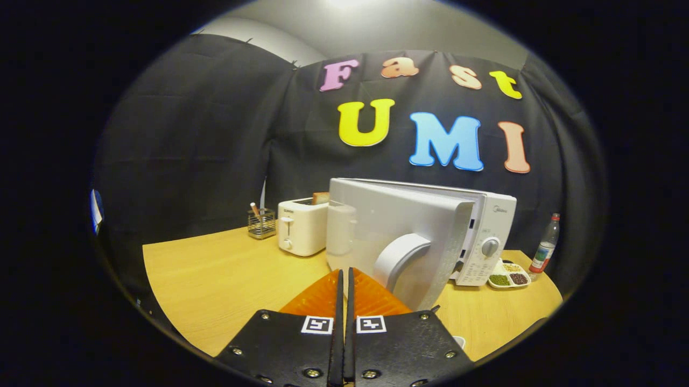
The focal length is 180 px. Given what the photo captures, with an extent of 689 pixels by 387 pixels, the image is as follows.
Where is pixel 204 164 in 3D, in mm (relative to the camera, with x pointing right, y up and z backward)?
(-789, 222, -695)

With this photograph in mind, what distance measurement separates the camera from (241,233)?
1.999 ft

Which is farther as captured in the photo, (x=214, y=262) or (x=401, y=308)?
(x=214, y=262)

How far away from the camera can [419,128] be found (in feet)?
2.36

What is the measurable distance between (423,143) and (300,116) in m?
0.75

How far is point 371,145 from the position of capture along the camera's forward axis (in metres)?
0.82

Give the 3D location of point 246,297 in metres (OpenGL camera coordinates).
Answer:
(-0.206, -0.220, -0.251)

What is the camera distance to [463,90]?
60.5cm

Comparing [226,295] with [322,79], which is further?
[322,79]

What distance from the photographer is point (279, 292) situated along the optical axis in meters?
0.29

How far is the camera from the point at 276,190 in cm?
101.6

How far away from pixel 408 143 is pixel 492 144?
423 mm

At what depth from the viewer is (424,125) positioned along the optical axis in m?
0.71

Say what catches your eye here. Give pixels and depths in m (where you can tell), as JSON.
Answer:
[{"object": "toaster", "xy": [301, 226], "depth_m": 0.429}, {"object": "microwave door", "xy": [401, 242]}, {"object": "divided food dish", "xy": [508, 275]}, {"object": "wooden table", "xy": [215, 279], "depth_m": 0.278}, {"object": "bottle", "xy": [545, 244]}]

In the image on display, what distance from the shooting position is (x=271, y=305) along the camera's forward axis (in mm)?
244

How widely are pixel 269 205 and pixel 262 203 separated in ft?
0.21

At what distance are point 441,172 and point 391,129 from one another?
0.33 m

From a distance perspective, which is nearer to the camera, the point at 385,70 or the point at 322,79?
the point at 385,70
